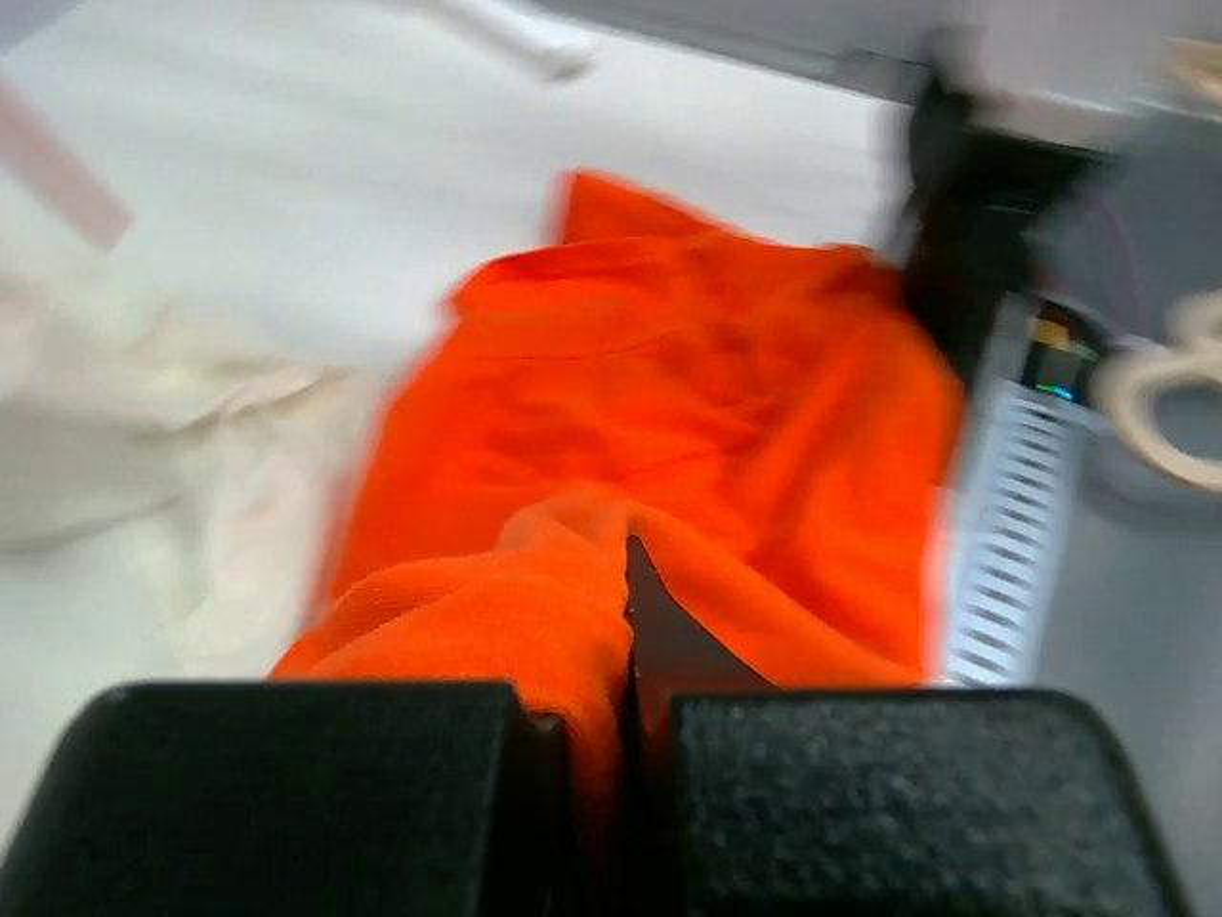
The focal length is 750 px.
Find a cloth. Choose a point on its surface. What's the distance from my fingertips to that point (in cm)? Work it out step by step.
Where the fingertips would meet: at (608, 553), depth ≈ 14.9 cm
Cloth: at (757, 405), depth ≈ 37.4 cm
Ahead = object depth - fingertip depth = 37.4 - 14.9 = 22.5 cm
Right of the fingertips ≈ 7.2 cm
Down from the fingertips ≈ -4.7 cm
Straight-line distance = √(ahead² + right² + down²) = √(22.5² + 7.2² + (-4.7)²) = 24.1 cm
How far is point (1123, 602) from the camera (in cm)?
33.3
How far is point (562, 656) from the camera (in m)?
0.08
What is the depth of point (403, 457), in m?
0.35
